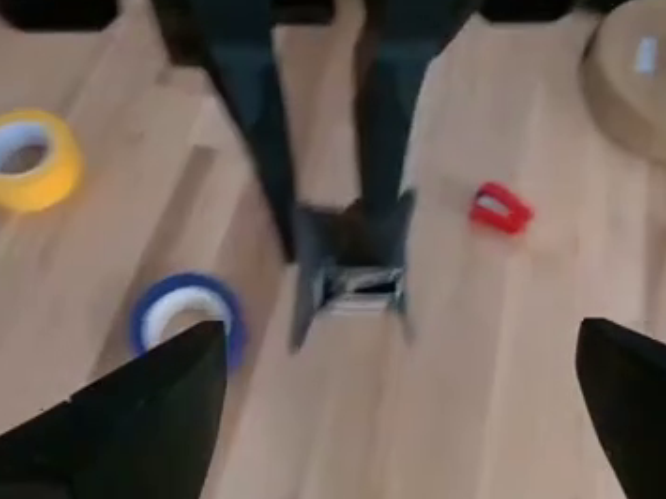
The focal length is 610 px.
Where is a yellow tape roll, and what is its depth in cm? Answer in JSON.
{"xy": [25, 154], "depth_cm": 39.4}
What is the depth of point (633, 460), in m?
0.090
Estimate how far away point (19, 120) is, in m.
0.379
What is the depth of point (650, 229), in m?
0.412
